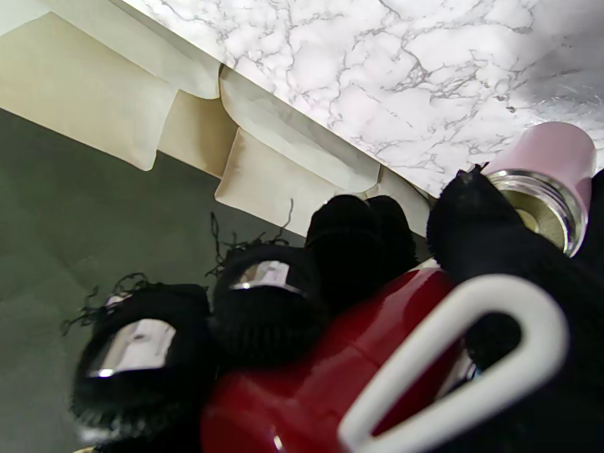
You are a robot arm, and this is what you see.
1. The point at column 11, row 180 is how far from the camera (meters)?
0.461 m, roughly.
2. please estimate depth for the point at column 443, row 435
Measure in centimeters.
About 6.4 cm from the camera.
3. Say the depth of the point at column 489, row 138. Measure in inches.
About 18.1 in from the camera.
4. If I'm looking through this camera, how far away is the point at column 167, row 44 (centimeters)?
About 55.5 cm from the camera.
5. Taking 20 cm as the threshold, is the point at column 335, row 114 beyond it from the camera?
yes
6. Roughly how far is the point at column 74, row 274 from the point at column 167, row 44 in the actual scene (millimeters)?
My estimate is 374 mm.
